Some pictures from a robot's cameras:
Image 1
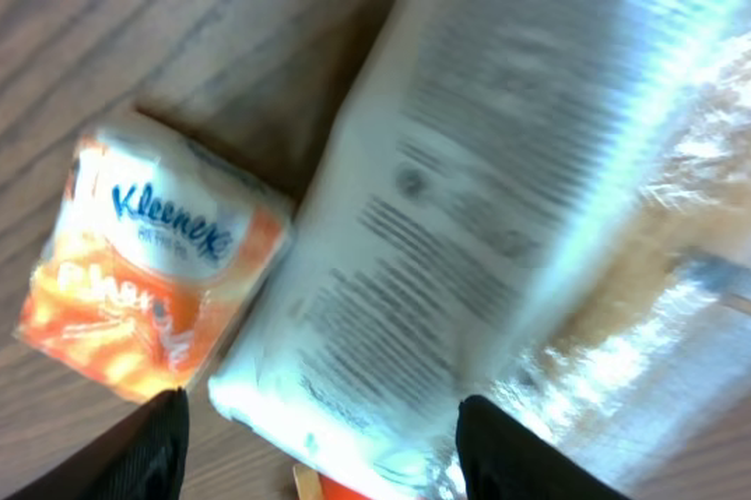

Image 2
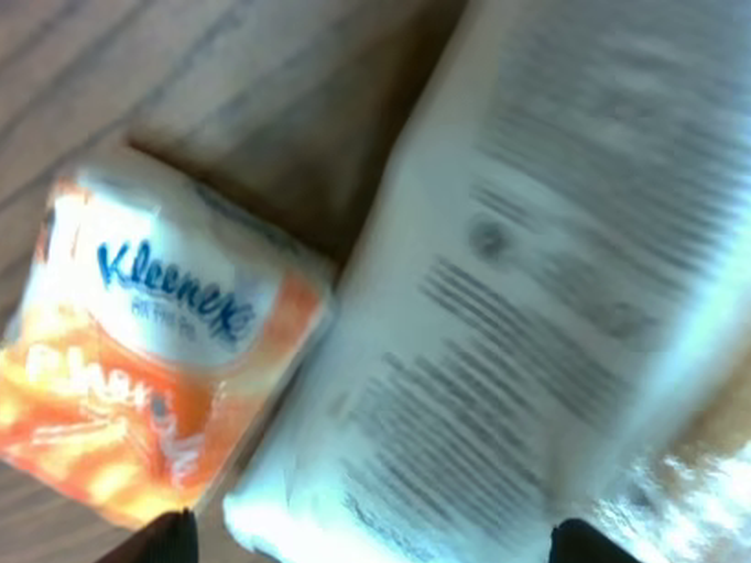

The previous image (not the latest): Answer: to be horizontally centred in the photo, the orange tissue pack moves right.
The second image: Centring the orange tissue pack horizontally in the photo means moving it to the right.
